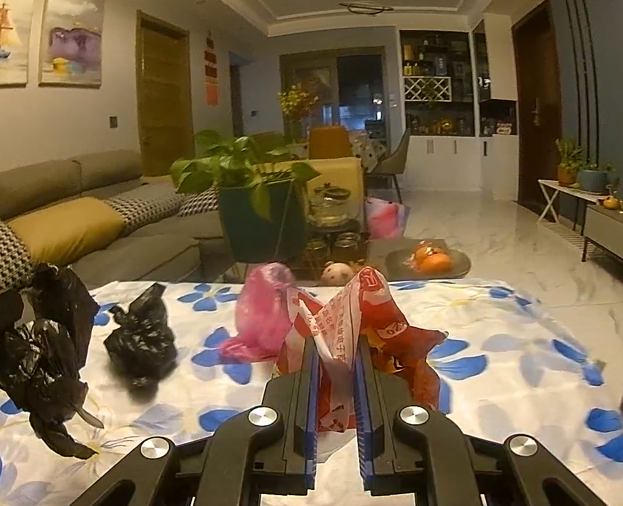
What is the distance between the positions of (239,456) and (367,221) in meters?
2.19

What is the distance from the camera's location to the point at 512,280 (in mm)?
1723

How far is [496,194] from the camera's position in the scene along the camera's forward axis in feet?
13.11

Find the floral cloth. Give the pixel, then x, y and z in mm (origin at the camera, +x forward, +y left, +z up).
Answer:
(497, 363), at (261, -157, -94)

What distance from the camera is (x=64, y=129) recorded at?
1771mm

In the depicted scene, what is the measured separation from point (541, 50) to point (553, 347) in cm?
393.5

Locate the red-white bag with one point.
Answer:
(365, 324)

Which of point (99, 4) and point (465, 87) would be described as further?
point (465, 87)

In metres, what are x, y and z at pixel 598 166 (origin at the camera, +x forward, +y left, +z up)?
(1.988, -2.163, 0.690)

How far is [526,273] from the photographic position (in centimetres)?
178.4

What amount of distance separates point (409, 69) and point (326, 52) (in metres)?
1.21

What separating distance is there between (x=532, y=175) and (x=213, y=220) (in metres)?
3.48

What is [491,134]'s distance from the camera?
13.256 feet

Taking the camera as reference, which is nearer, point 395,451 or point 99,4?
point 395,451

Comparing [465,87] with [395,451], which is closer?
[395,451]

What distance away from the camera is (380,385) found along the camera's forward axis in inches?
3.62

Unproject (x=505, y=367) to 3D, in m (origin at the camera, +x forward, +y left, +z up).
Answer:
(0.254, -0.162, -0.096)

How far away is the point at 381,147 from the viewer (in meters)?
3.62

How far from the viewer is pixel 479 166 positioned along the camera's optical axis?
4.39 metres
